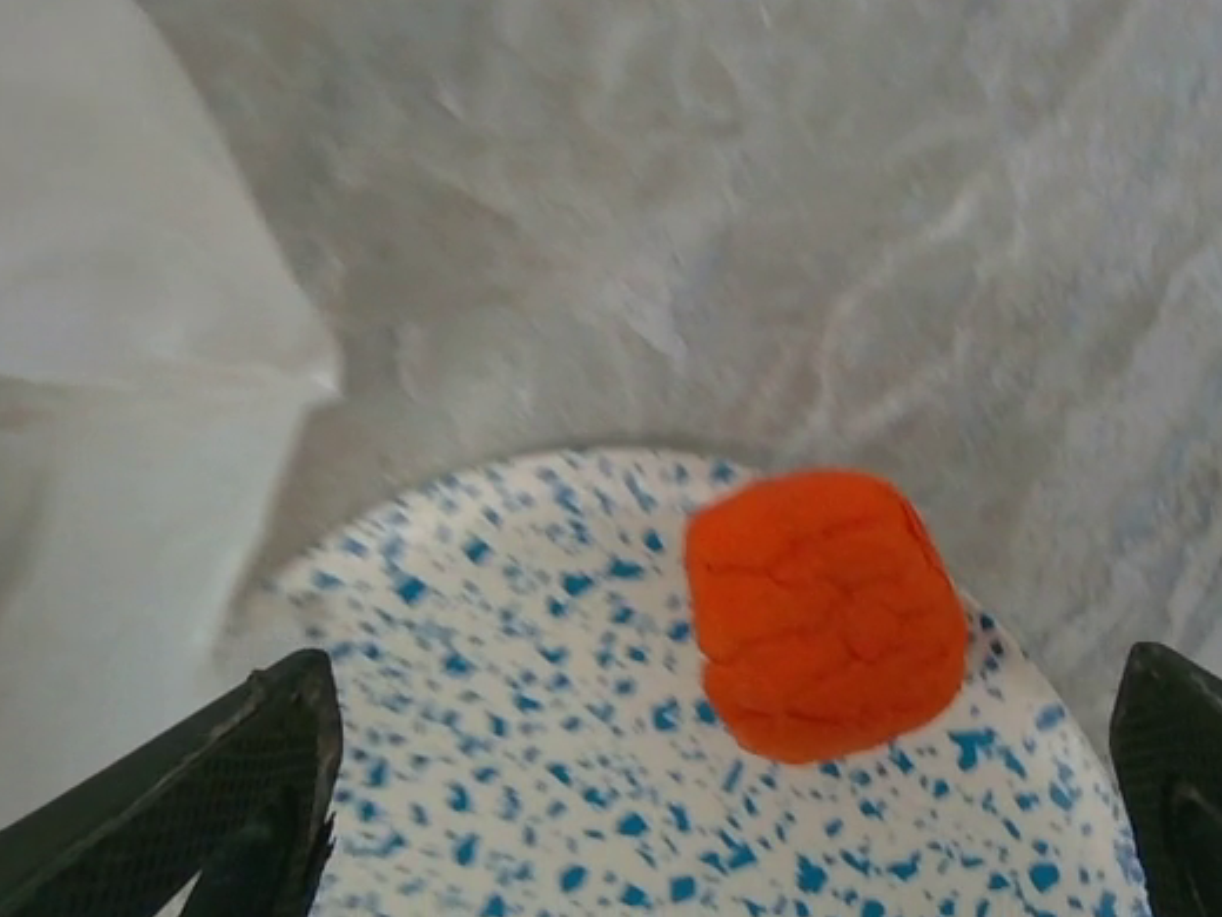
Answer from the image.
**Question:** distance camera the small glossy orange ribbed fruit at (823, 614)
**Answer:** Depth: 0.172 m.

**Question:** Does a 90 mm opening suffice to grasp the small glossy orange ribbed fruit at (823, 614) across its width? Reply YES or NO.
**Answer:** YES

